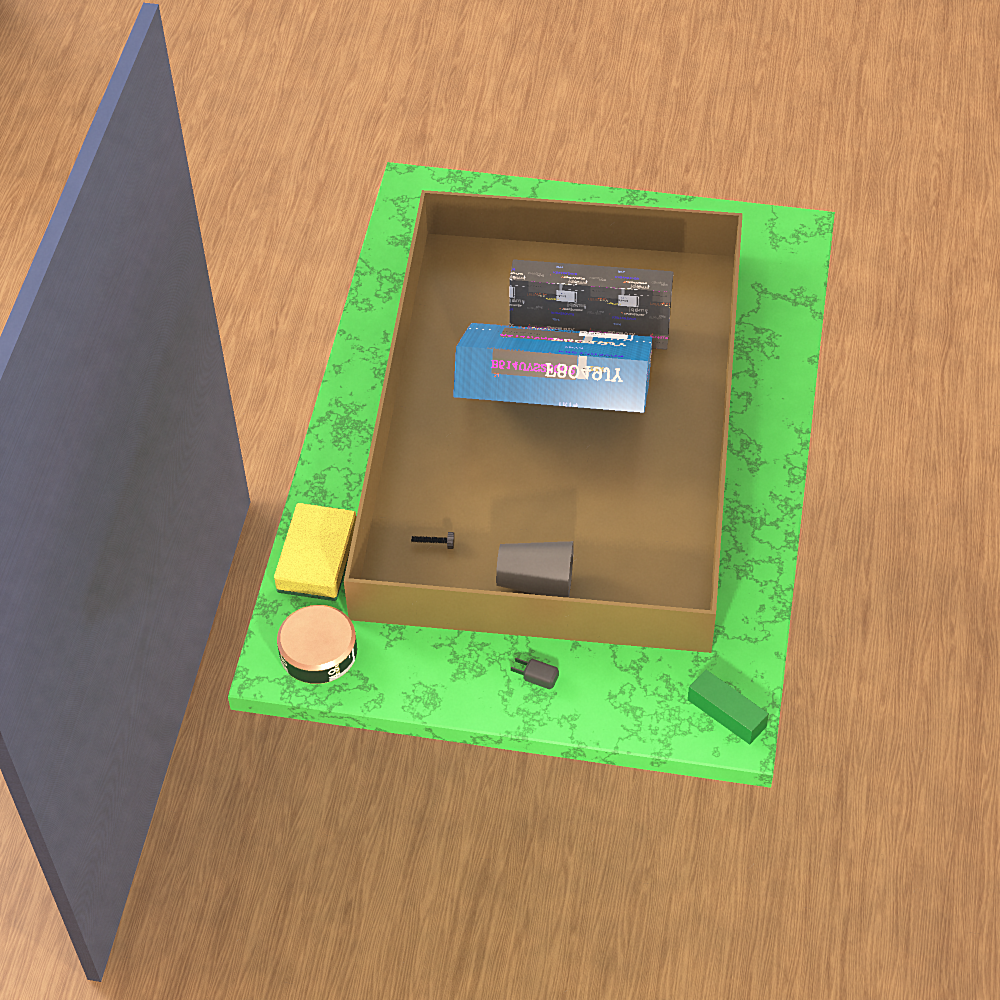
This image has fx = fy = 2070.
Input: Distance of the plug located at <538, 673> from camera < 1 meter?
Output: No.
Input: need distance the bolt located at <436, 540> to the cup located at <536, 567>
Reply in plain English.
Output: The bolt located at <436, 540> and the cup located at <536, 567> are 0.14 meters apart.
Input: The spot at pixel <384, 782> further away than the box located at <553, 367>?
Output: Yes.
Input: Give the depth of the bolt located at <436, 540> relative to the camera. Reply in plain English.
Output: Seen from the camera, the bolt located at <436, 540> lies at a depth of 2.34 meters.
